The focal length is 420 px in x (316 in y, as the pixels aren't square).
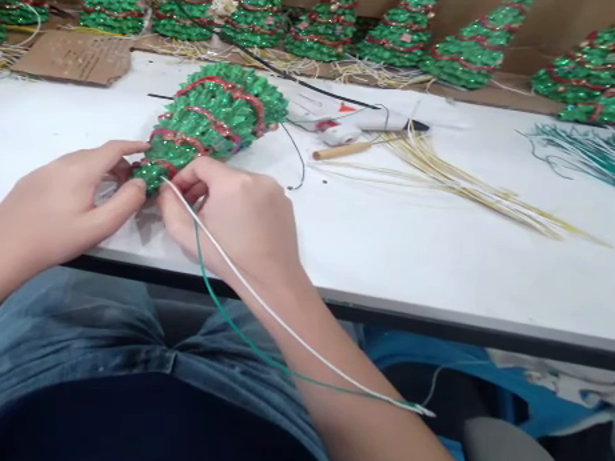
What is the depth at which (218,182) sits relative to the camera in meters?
0.241

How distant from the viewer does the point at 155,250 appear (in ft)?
0.891

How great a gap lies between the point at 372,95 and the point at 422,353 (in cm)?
48.7

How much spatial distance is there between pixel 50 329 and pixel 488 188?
0.446 m

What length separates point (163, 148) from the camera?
0.284m

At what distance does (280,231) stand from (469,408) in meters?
1.101

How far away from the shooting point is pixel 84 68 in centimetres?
39.6

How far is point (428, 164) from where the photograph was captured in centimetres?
45.7

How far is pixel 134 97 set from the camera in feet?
1.305

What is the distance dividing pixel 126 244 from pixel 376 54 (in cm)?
55.2

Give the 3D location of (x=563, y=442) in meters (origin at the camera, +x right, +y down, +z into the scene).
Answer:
(0.399, 0.451, 1.039)

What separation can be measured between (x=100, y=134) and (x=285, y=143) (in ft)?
0.582

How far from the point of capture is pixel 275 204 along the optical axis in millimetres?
255

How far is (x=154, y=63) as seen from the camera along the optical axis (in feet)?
1.553

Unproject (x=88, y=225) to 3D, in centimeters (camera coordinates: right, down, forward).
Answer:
(-12.2, 0.1, 22.6)

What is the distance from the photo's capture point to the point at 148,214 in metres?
0.288

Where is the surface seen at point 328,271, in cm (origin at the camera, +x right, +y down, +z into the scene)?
(1.0, 3.3, 31.3)
